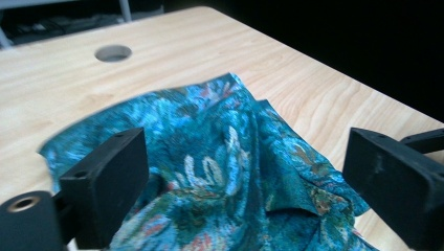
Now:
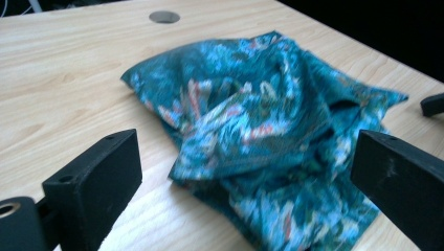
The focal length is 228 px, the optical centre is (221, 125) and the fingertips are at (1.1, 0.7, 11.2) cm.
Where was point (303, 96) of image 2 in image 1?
[249, 192]
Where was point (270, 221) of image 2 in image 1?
out of view
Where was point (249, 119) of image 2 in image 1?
[177, 234]
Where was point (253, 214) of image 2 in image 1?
out of view
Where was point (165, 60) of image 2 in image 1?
[84, 133]
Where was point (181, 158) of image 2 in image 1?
out of view
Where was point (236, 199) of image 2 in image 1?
out of view
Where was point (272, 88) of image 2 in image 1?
[217, 166]
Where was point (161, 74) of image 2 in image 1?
[79, 153]
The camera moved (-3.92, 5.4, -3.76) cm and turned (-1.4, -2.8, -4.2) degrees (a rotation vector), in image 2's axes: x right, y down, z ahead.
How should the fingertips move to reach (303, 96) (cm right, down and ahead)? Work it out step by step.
Same point in image 1: (249, 192)
Lens distortion: small
Without the rotation = (249, 192) rotated by (1.4, 2.8, 4.2) degrees = (255, 189)
Parallax in y = 189 - 96 = 93 px
Pixels from centre = 189 - 125 = 64 px
Depth = (focal length × move down - pixels from centre × move ahead) / parallax = (228 × 5.4 - 64 × (-3.76)) / 93 = (1231.2 - (-240.64)) / 93 = 1471.84 / 93 = 15.8 cm
Right of the camera = (x - centre x) × depth / focal length = (303 - 221) × 15.8 / 228 = 5.7 cm
Down from the camera = (y - centre y) × depth / focal length = (96 - 125) × 15.8 / 228 = -2.0 cm
From the fingertips = (right, down, depth) - fingertips = (5.7, -2.0, 15.8) - (1.1, 0.7, 11.2) = (4.6, -2.7, 4.6) cm
Between the fingers? no
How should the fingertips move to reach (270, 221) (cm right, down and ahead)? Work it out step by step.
Same point in image 1: out of view, so can't triangulate
Depth by eye ≈ 13.4 cm
Right of the camera = (x - centre x) × depth / focal length = (270 - 221) × 13.4 / 228 = 2.9 cm
Down from the camera = (y - centre y) × depth / focal length = (221 - 125) × 13.4 / 228 = 5.6 cm
From the fingertips = (right, down, depth) - fingertips = (2.9, 5.6, 13.4) - (1.1, 0.7, 11.2) = (1.8, 4.9, 2.2) cm
Between the fingers? no
